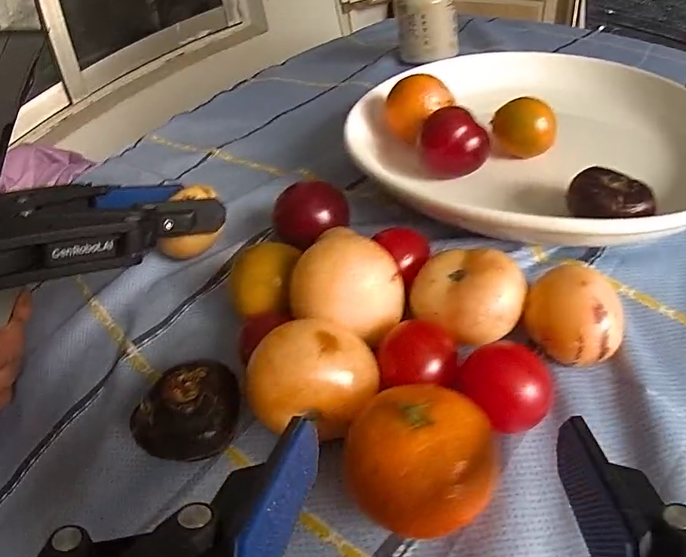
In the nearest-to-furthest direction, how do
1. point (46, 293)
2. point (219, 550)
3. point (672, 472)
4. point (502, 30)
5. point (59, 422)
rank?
1. point (219, 550)
2. point (672, 472)
3. point (59, 422)
4. point (46, 293)
5. point (502, 30)

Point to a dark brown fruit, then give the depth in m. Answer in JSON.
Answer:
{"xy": [186, 411], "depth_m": 0.162}

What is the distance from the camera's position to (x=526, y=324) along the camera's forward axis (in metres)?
0.164

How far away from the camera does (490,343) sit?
0.150m

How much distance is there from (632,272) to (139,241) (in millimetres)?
221

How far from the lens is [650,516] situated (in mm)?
57

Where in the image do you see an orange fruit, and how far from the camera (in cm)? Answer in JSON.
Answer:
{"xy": [416, 102], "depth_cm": 26.7}

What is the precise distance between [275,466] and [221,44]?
139.3 centimetres

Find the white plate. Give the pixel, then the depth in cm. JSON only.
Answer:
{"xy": [682, 115], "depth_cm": 25.1}

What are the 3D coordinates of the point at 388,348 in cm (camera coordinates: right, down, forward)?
(1.5, 2.4, 15.7)

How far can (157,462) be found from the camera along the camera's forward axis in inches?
6.73

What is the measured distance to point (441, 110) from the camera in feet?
0.795

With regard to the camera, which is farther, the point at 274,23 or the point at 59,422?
the point at 274,23

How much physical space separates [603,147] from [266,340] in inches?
9.76

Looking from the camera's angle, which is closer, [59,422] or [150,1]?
[59,422]

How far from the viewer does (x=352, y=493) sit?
124mm

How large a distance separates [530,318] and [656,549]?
0.116m

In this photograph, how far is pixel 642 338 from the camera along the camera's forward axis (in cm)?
15.8

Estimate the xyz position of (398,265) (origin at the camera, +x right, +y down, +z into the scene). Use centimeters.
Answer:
(2.2, -0.5, 18.9)

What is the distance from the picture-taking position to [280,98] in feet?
1.529
